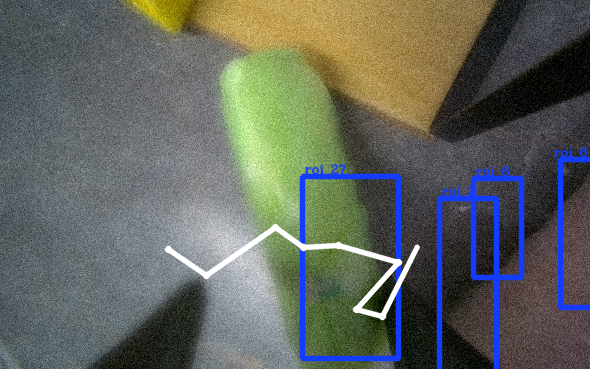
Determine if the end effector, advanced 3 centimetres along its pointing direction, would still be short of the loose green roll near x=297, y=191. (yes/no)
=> no
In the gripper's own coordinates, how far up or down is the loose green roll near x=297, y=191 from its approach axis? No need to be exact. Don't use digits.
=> up four centimetres
